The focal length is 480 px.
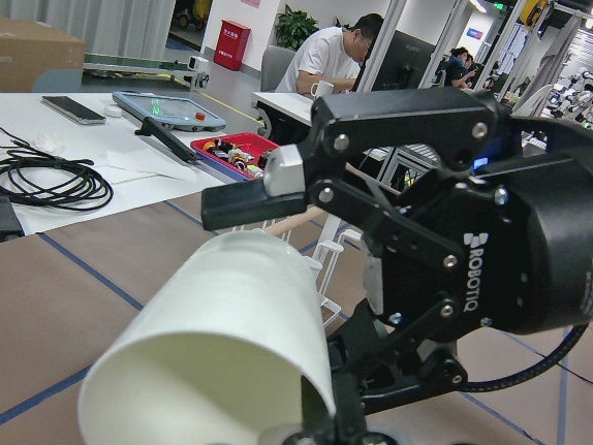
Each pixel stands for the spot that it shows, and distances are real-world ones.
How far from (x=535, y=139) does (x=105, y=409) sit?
21.4cm

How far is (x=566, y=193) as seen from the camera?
18.1 cm

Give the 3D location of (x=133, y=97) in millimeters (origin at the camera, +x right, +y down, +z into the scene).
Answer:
(-488, -375, 1446)

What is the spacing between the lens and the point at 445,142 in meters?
0.17

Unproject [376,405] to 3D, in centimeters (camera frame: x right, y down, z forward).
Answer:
(3.8, 8.7, 22.6)

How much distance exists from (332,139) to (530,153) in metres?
0.10

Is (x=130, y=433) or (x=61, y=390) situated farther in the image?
(x=61, y=390)

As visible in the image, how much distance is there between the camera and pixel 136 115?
4.508 ft

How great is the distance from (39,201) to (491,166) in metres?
0.84

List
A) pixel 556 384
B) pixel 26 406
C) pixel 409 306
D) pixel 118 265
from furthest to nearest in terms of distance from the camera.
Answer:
pixel 556 384, pixel 118 265, pixel 26 406, pixel 409 306

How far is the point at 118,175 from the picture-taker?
1.06 metres

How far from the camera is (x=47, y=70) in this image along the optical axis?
2.85 m

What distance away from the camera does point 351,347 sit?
21.9cm

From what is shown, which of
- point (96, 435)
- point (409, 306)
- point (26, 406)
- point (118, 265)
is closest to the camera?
point (96, 435)

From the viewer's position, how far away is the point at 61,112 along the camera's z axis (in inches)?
48.83

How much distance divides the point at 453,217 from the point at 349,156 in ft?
0.17

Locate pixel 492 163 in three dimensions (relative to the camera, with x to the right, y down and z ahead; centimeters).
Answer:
(8.1, -2.4, 19.9)

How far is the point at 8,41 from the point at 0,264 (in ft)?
8.27

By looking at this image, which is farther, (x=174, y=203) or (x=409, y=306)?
(x=174, y=203)

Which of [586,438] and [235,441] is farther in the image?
[586,438]

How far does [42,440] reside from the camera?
41.0 centimetres

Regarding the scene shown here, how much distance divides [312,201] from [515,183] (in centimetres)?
8.1

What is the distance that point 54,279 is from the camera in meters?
0.59
